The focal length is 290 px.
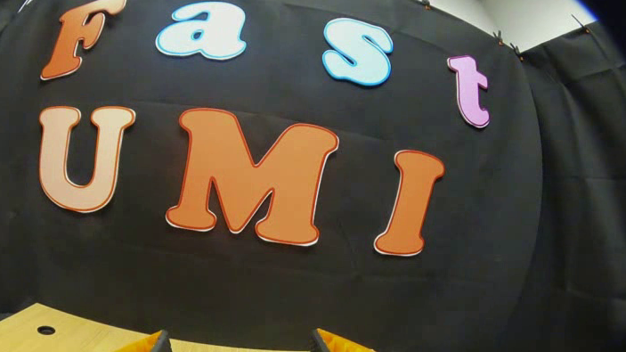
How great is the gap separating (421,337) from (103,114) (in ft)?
3.92

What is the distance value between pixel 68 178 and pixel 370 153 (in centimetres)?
77.9

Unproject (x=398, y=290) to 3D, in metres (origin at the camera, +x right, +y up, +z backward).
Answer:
(0.259, -0.349, -0.726)

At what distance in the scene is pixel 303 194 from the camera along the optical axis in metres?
0.66

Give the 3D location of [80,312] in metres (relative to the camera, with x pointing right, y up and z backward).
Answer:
(-0.663, -0.449, -0.539)

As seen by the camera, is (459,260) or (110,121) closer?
(110,121)

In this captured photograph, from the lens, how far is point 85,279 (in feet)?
1.79

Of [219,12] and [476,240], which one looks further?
[476,240]

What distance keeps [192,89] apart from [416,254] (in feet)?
2.44

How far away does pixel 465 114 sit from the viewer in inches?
30.34

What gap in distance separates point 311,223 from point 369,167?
0.21 metres

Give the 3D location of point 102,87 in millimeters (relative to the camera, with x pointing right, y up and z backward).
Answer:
(-511, 284, -558)

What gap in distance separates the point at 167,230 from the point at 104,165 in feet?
0.81

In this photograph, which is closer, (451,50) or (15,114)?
(15,114)

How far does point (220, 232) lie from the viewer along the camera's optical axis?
0.62m

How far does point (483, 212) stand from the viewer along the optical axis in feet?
2.57

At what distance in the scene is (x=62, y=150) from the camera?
0.53 meters

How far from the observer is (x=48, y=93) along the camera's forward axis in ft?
1.70

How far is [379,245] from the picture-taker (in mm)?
700

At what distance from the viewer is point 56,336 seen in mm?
401

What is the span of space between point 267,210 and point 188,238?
20.2 cm
